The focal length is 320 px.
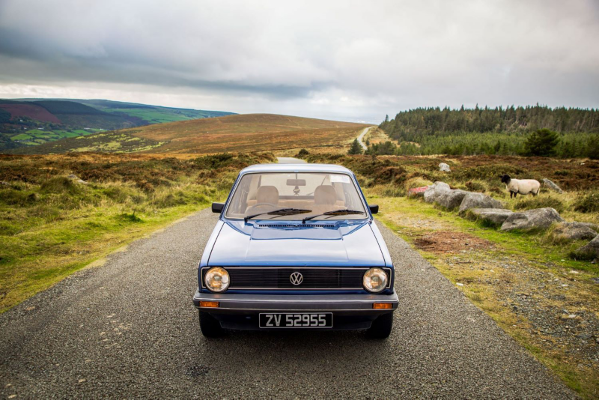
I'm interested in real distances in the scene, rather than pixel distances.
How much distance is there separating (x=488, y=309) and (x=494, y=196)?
1136 centimetres

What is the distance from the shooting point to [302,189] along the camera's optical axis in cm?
523

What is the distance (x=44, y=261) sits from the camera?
5855 mm

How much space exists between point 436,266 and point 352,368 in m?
3.54

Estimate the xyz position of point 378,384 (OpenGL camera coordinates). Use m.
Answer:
(0.67, -1.56, -2.73)

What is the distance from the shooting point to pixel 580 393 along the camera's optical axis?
8.61ft

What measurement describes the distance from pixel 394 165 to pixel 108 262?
21301 mm

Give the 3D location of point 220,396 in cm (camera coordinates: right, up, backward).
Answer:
(-62, -155, -256)

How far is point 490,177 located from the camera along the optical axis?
61.3 ft

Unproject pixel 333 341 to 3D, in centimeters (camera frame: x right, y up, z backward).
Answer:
(36, -148, -338)

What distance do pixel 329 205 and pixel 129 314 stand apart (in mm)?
2791

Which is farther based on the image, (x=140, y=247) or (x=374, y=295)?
(x=140, y=247)

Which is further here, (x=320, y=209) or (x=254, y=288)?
(x=320, y=209)

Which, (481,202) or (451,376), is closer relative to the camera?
(451,376)

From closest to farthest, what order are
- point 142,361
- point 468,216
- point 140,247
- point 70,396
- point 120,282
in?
point 70,396 → point 142,361 → point 120,282 → point 140,247 → point 468,216

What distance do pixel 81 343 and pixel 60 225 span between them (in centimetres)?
601

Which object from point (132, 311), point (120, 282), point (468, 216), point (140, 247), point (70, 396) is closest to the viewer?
point (70, 396)

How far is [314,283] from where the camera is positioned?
2.94 m

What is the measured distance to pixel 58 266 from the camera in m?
5.66

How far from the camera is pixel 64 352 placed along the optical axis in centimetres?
314

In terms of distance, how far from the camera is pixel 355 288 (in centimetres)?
296

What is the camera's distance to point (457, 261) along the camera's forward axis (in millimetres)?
6121

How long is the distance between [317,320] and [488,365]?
1666mm
